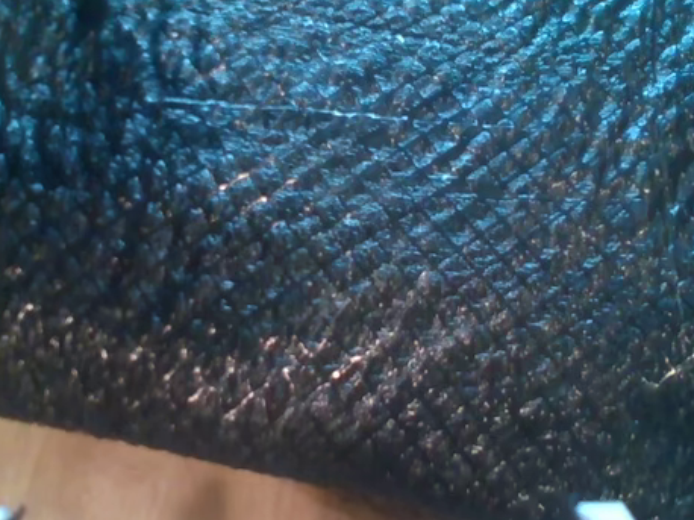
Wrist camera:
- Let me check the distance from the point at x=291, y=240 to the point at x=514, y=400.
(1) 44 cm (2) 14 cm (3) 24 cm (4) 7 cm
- 4
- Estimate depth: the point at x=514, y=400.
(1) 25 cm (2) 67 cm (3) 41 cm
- 1
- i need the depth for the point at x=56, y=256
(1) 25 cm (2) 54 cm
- 1
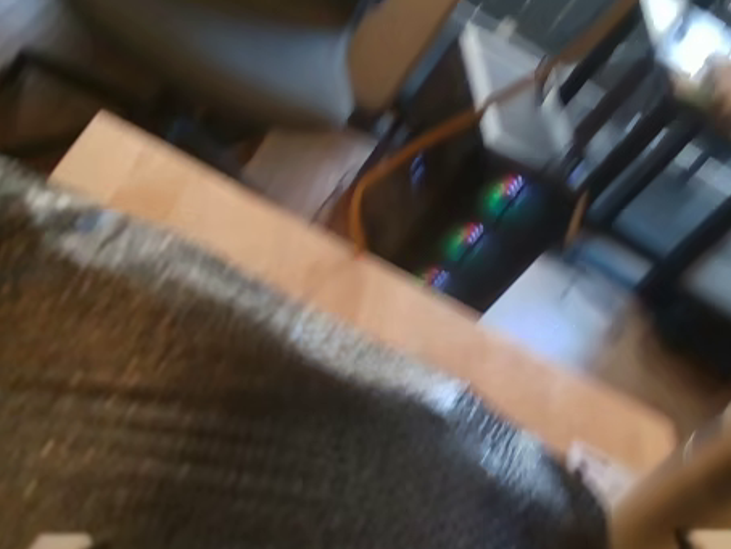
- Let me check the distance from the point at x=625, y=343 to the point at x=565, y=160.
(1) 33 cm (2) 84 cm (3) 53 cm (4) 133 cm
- 2
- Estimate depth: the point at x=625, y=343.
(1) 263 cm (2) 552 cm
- 1
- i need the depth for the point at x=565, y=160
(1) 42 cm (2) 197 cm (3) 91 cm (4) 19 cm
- 2
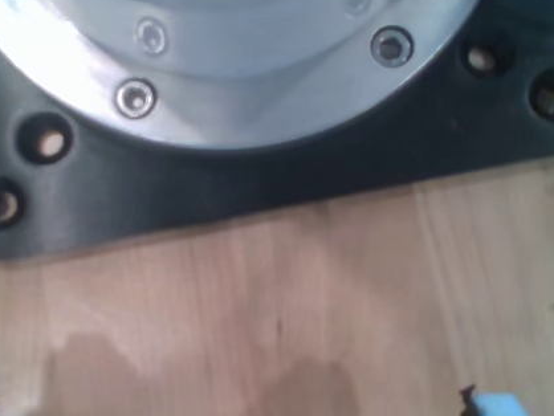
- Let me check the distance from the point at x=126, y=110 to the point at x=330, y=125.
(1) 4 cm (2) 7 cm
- 1
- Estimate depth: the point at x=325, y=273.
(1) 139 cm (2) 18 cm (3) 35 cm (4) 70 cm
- 2
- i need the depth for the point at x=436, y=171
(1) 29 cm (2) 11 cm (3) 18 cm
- 3
